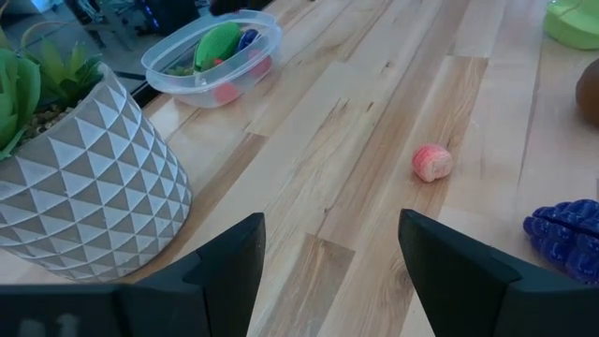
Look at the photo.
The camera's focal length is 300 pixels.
Suppose the image were accidentally flipped top-to-bottom. On which side of centre would the small pink toy fruit at pixel (431,159) then be, right or left? Return JSON. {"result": "right"}
Suppose a caption reads 'the small pink toy fruit at pixel (431,159) appears on the right side of the brown fruit at pixel (585,107)'. Is the caption correct? Return JSON. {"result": "no"}
After exchanging the two side halves of this picture, would the left half contain the brown fruit at pixel (585,107)? Return JSON. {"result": "yes"}
Moving sideways at a steady speed, the white patterned pot at pixel (96,193) would exit the picture slowest by heading which way, right or left? Return JSON. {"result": "right"}
